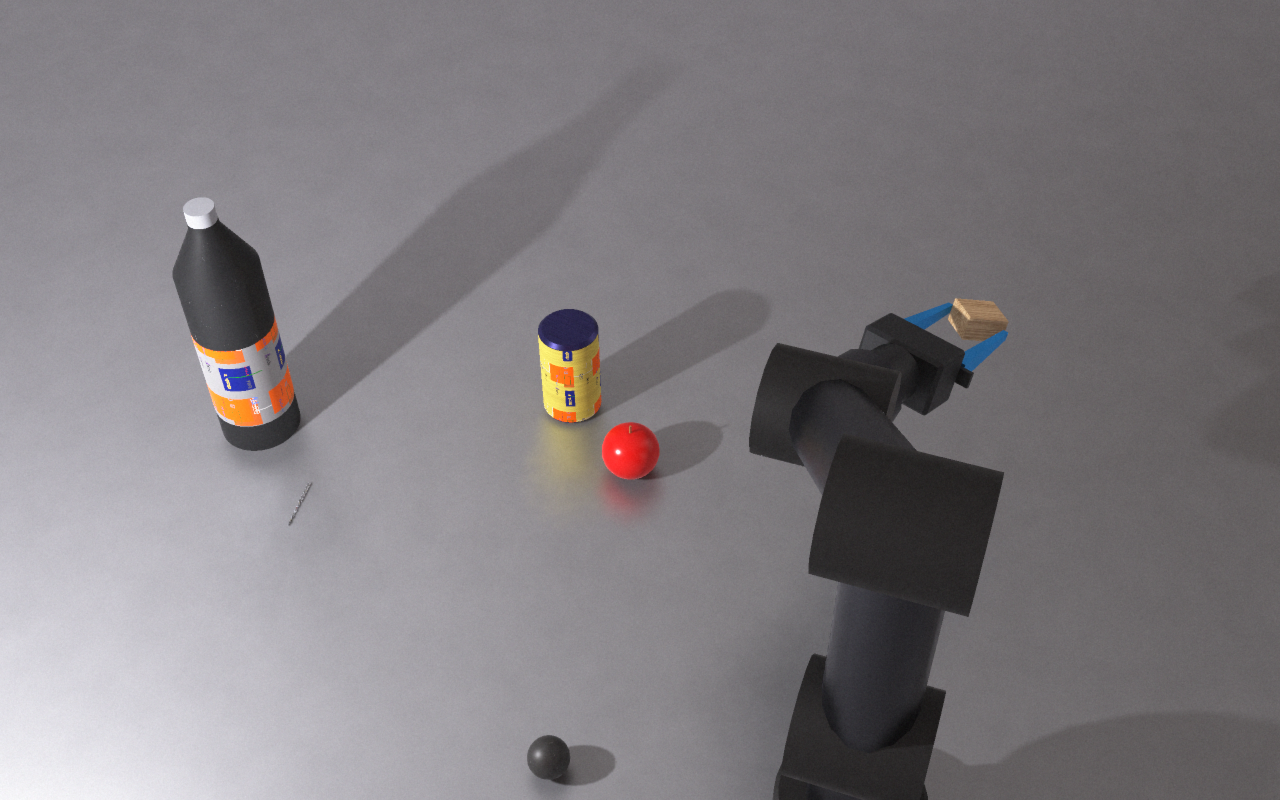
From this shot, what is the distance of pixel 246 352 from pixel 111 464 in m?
0.23

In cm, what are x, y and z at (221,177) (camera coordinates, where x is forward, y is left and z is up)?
(195.5, 56.7, 30.1)

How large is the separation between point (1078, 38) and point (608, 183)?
0.78m

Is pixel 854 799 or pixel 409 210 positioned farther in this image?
pixel 409 210

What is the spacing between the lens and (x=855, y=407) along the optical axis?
1166mm

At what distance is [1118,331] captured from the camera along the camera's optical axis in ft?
5.68

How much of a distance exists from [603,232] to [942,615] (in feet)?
3.06

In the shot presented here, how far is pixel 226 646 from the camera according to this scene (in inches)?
56.38

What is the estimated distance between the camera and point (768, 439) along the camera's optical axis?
1.27 meters

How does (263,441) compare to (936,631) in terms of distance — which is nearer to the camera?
(936,631)

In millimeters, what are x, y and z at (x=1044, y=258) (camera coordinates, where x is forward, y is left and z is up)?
(1824, -511, 179)

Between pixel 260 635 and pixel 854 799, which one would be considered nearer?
pixel 854 799

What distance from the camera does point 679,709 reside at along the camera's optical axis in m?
1.38

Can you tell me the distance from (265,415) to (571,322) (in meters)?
0.35

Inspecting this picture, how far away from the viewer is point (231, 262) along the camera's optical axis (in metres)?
1.44

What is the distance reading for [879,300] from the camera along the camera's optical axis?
1773mm

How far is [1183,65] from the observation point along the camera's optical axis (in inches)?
83.40

